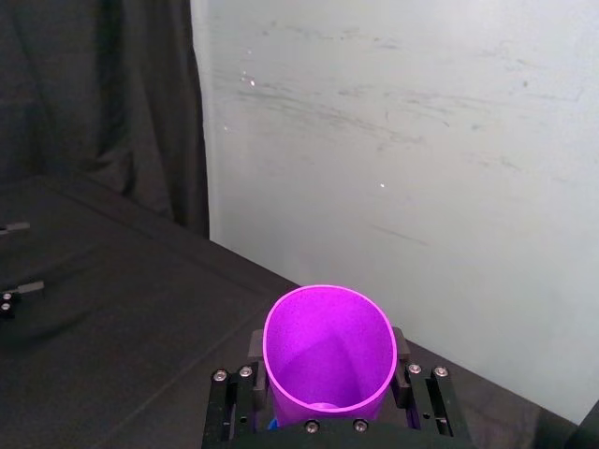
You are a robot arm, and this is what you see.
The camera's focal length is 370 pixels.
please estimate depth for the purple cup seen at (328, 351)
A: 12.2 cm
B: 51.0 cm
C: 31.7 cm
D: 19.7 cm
D
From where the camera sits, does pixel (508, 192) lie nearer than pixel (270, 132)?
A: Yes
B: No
A
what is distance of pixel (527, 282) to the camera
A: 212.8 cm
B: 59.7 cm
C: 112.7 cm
B
